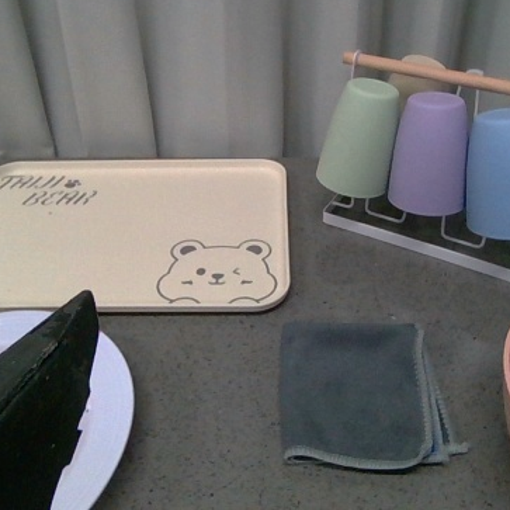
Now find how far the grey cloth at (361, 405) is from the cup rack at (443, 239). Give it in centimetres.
23.7 centimetres
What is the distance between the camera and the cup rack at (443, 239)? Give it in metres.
0.598 metres
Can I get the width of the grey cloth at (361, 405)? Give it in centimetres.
12.4 centimetres
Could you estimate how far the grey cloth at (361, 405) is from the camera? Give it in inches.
16.6 inches
